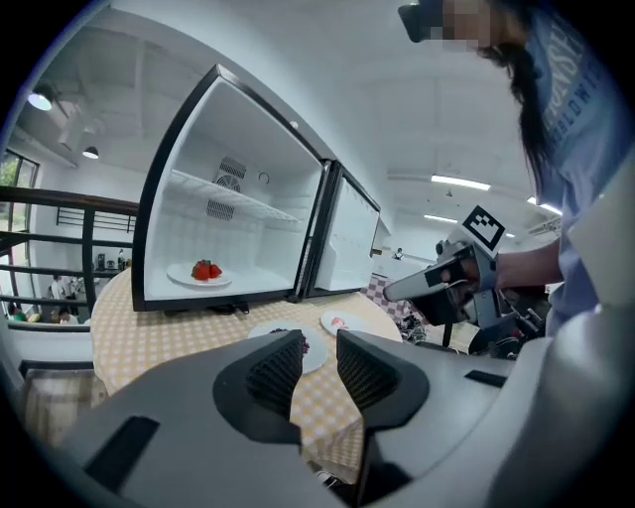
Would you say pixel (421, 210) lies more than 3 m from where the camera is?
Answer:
Yes.
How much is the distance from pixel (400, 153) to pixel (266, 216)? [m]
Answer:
3.87
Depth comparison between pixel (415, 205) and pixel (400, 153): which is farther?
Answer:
pixel (415, 205)
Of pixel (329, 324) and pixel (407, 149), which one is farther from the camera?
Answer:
pixel (407, 149)
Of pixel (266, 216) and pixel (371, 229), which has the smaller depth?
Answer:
pixel (266, 216)
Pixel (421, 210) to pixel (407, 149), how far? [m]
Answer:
3.14
